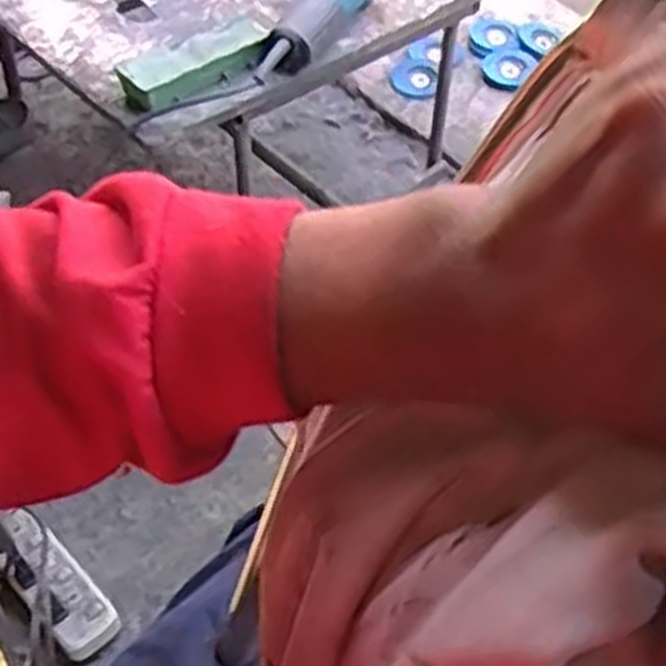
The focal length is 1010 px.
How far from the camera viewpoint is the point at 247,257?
259 mm

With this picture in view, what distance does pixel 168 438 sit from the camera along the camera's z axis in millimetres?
269

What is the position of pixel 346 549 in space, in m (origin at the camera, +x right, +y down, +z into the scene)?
(0.004, 0.054, 0.257)

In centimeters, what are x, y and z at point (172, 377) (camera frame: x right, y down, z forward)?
(-4.0, 1.1, 25.7)

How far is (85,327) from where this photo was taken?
9.97 inches

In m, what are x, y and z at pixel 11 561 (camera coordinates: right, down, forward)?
(-0.354, 0.249, 1.142)

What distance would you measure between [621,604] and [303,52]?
103.5cm

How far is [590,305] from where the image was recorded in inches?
7.52

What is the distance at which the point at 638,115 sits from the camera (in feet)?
0.568

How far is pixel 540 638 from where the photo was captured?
0.654 feet

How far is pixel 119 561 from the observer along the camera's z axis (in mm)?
1196

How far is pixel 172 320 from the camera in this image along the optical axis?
25.5 cm

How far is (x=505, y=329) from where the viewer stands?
0.220 meters
